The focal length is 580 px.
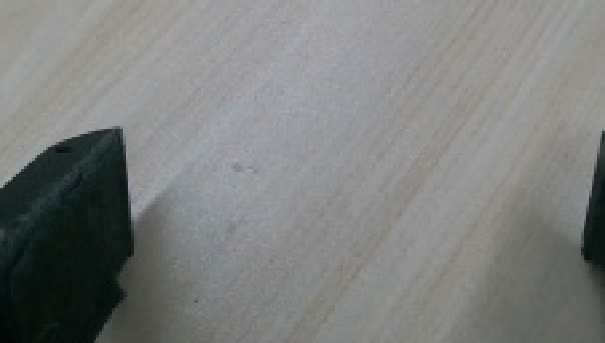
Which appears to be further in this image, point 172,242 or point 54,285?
point 172,242

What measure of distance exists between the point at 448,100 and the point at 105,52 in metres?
0.073

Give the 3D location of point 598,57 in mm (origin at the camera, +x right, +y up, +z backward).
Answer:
(64, 25, -123)

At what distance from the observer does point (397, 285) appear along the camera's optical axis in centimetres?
10.3

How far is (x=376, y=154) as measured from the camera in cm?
11.3

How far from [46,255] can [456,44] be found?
0.093m

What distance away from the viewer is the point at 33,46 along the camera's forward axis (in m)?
0.123

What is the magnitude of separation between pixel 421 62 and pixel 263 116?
0.117ft

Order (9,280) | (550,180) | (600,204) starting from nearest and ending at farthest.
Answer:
(9,280)
(600,204)
(550,180)

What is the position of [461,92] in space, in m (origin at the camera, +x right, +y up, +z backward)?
(0.033, 0.017, -0.119)

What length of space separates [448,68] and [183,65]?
56 mm

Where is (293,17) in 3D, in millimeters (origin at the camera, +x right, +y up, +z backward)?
(-2, 34, -127)

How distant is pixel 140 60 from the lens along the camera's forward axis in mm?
122

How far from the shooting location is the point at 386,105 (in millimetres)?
118

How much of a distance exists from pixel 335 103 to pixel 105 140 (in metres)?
0.051

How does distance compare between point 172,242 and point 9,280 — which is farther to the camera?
point 172,242

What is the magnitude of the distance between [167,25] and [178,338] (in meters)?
0.066

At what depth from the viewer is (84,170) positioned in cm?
7.6

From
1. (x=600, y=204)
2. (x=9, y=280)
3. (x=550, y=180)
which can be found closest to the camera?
(x=9, y=280)

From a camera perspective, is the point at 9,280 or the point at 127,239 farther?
the point at 127,239

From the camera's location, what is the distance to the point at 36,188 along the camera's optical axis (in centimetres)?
7.0

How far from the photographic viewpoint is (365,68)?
0.399ft

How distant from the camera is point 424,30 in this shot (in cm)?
12.6
